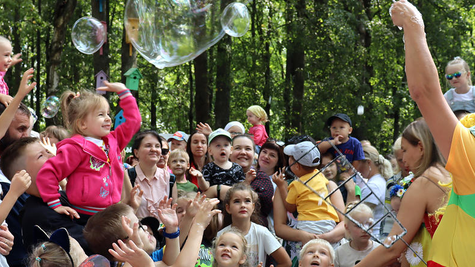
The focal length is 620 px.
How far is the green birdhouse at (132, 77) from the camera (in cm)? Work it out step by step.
Endpoints: (133, 67), (133, 90)
Real size ≈ 36.4 cm
Apparent size = 90 - 67 = 23 px
Depth = focal length · real size / apparent size = 620 · 36.4 / 23 = 981.2 cm
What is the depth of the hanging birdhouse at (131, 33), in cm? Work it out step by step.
Endpoints: (133, 17), (133, 45)
Real size ≈ 24.9 cm
Apparent size = 45 - 17 = 28 px
Depth = focal length · real size / apparent size = 620 · 24.9 / 28 = 551.4 cm
